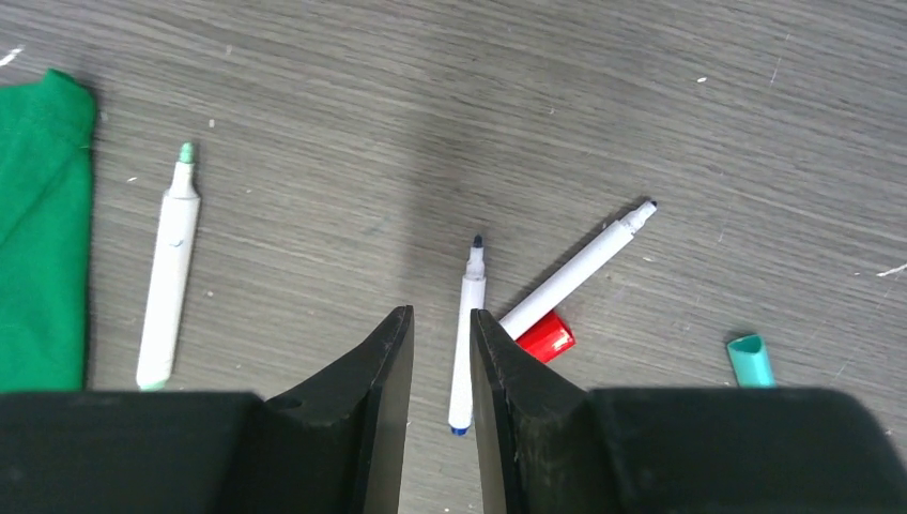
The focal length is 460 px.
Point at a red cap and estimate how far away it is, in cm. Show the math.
Position in the image: (546, 339)
Edges: (534, 325), (559, 354)
Span in pixels = sqrt((559 - 534)^2 + (354 - 325)^2) = 38 px
Physical span: about 1.4 cm
Depth = focal length * physical span / span in pixels = 460 * 1.4 / 38 = 16.9 cm
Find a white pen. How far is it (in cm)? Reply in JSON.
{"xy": [474, 278], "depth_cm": 17.7}
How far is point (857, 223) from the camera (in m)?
0.163
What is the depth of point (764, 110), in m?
0.154
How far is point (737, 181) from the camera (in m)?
0.162
